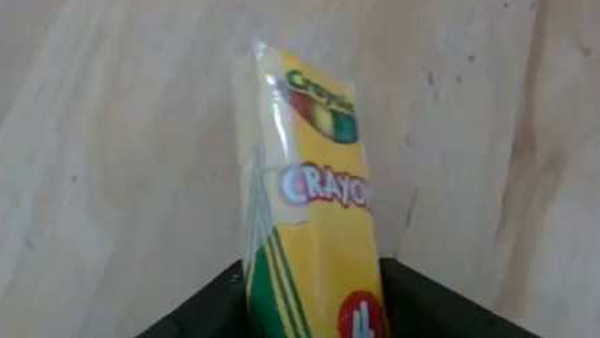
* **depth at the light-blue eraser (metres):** not in the image
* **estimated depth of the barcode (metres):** not in view
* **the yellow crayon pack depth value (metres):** 0.082
